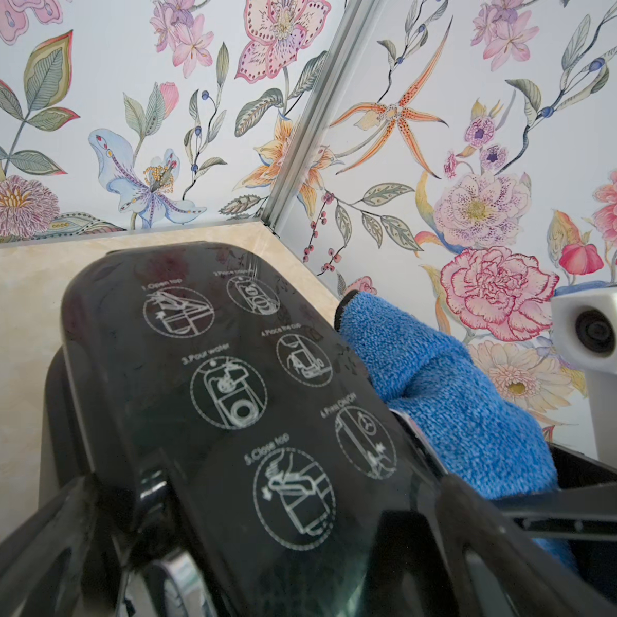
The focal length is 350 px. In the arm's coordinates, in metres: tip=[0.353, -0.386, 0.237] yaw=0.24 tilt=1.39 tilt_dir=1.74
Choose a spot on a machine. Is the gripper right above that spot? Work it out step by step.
Machine: at (250, 440)
Where the gripper would land: (268, 496)
Offset right in the image ≈ -0.011 m
Offset up in the image ≈ 0.005 m
Image right, in the arm's axes = (cos(yaw), sin(yaw)) = (cos(0.24), sin(0.24)) = (0.971, 0.238)
Image up, in the arm's axes = (-sin(yaw), cos(yaw)) = (-0.238, 0.971)
Move = offset right × image right + offset up × image up = -0.011 × (0.971, 0.238) + 0.005 × (-0.238, 0.971) = (-0.012, 0.002) m
Goal = tip + move = (0.353, -0.386) + (-0.012, 0.002) = (0.341, -0.384) m
Distance to move = √((-0.012)² + 0.002²) = 0.012 m
Lined up (within 0.02 m)? 0.012 < 0.02, so yes
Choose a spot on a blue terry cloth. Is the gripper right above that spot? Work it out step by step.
Blue terry cloth: at (486, 438)
Where the gripper would land: (268, 496)
Offset right in the image ≈ 0.084 m
Offset up in the image ≈ 0.030 m
Image right, in the arm's axes = (cos(yaw), sin(yaw)) = (cos(0.24), sin(0.24)) = (0.971, 0.238)
Image up, in the arm's axes = (-sin(yaw), cos(yaw)) = (-0.238, 0.971)
Move = offset right × image right + offset up × image up = 0.084 × (0.971, 0.238) + 0.030 × (-0.238, 0.971) = (0.074, 0.049) m
Goal = tip + move = (0.353, -0.386) + (0.074, 0.049) = (0.427, -0.337) m
Distance to move = √(0.074² + 0.049²) = 0.089 m
Lined up (within 0.02 m)? 0.089 ≥ 0.02, so no
